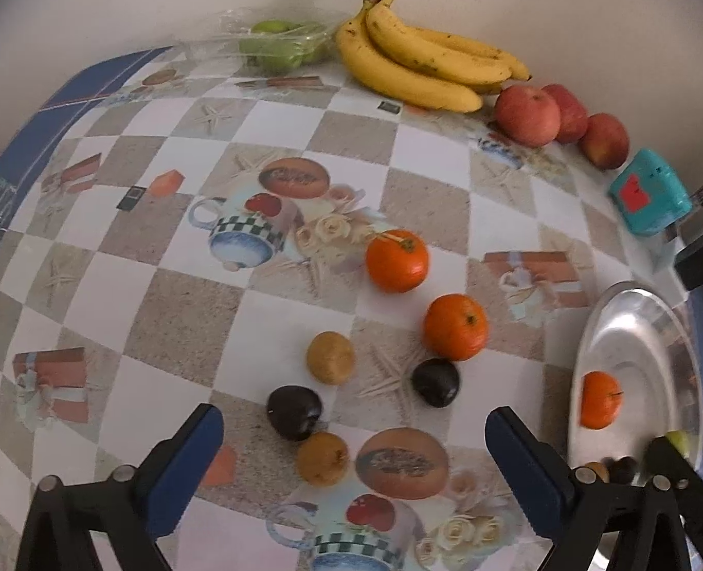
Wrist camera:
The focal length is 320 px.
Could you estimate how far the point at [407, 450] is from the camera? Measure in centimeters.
about 15.0 cm
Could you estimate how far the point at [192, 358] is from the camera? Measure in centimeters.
about 15.8 cm
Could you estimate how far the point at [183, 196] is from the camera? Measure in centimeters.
about 20.5 cm
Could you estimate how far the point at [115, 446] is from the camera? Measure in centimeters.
about 12.7 cm
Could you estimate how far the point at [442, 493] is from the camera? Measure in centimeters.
about 14.0 cm
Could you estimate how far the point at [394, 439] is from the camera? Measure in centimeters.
about 15.2 cm
